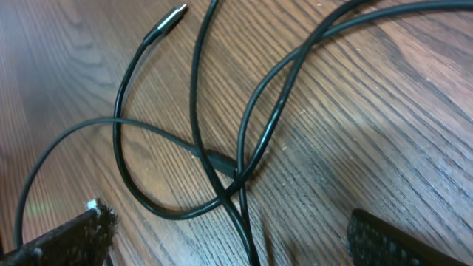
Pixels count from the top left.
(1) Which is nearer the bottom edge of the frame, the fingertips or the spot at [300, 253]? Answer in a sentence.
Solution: The spot at [300, 253] is nearer the bottom of the frame than the fingertips.
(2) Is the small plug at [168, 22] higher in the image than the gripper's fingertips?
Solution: Yes.
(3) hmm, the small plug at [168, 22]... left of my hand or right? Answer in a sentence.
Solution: I'd say left.
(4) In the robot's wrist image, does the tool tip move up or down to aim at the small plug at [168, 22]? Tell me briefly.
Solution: In the picture, up.
